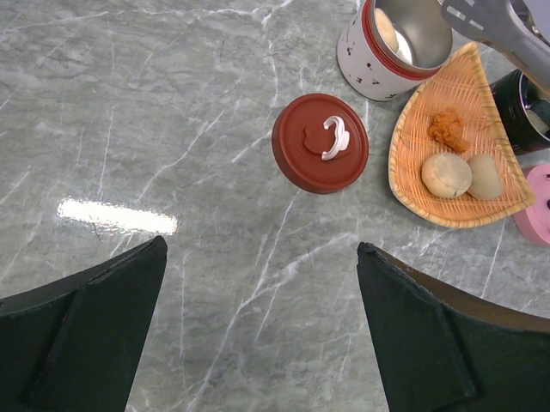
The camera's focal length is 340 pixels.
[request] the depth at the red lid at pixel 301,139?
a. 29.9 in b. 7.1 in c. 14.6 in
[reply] c. 14.6 in
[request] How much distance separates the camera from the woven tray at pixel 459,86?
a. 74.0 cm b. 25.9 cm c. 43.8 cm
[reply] c. 43.8 cm
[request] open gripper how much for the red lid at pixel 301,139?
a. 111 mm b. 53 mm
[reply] a. 111 mm
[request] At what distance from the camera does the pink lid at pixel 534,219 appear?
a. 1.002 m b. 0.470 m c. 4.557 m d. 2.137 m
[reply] b. 0.470 m
